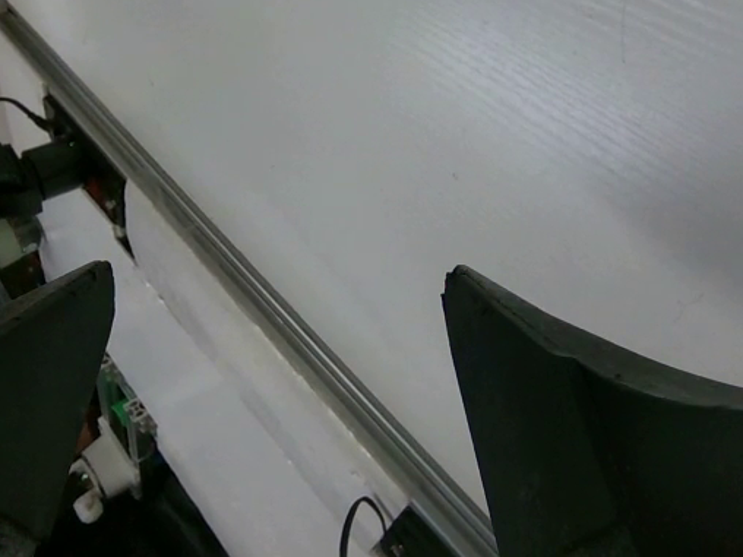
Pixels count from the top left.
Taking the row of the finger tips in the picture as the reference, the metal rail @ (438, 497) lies below it.
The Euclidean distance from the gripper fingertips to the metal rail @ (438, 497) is 317 mm.
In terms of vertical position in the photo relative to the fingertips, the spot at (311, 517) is further down.
